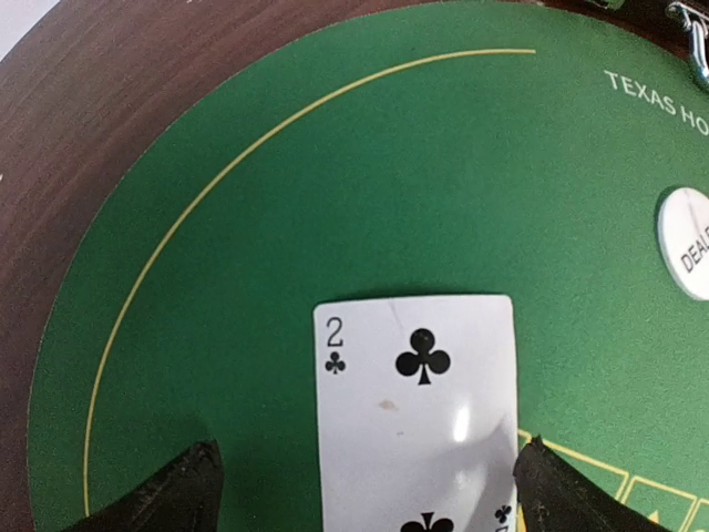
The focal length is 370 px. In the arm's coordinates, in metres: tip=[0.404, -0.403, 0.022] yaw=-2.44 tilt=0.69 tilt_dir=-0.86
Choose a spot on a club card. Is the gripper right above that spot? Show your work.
Club card: pixel (417, 371)
Going straight down, the gripper lands at: (368, 464)
Error right in the picture ≈ 0.013 m
Error up in the picture ≈ 0.027 m
Picture right, in the arm's axes = (cos(yaw), sin(yaw)) = (cos(-2.44), sin(-2.44)) = (-0.764, -0.645)
Picture up, in the arm's axes = (-sin(yaw), cos(yaw)) = (0.645, -0.764)
Move = error right × picture right + error up × picture up = 0.013 × (-0.764, -0.645) + 0.027 × (0.645, -0.764) = (0.007, -0.029) m
New position = tip + move = (0.404, -0.403) + (0.007, -0.029) = (0.411, -0.432) m
Distance to move = √(0.007² + (-0.029)²) = 0.030 m
Lined up (within 0.02 m)? 0.030 ≥ 0.02, so no
